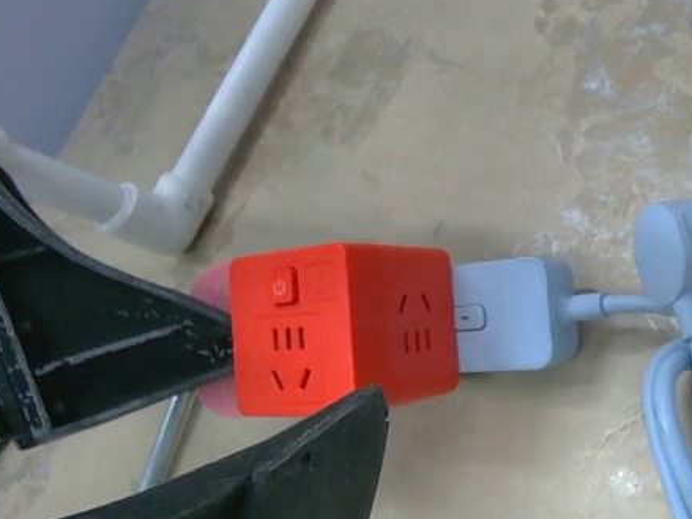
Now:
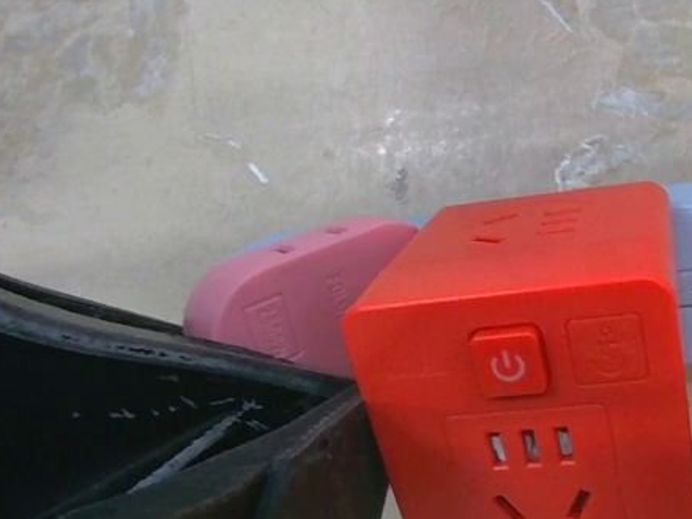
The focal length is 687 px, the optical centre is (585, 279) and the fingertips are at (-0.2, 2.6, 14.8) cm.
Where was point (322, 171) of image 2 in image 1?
[406, 209]
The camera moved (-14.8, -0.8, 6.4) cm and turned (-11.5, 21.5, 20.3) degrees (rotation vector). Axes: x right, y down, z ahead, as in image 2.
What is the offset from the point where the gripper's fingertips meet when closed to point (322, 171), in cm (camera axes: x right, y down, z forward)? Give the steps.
Match in image 1: (406, 209)
Lens distortion: small
Corrected for the turn = (406, 209) rotated by (11.5, -21.5, -20.3) degrees = (30, 174)
Parallax in x = 30 - 322 = -292 px
Pixels from centre = 30 - 585 = -555 px
Depth = (focal length * move right - pixels from centre * move ahead) / parallax = (687 * (-14.8) - (-555) * 6.4) / (-292) = (-10167.6 - (-3552)) / (-292) = -6615.6 / (-292) = 22.7 cm
Right of the camera = (x - centre x) * depth / focal length = (322 - 585) * 22.7 / 687 = -8.7 cm
Down from the camera = (y - centre y) * depth / focal length = (171 - 279) * 22.7 / 687 = -3.6 cm
From the fingertips = (right, down, depth) - fingertips = (-8.7, -3.6, 22.7) - (-0.2, 2.6, 14.8) = (-8.5, -6.2, 7.9) cm
Between the fingers? no
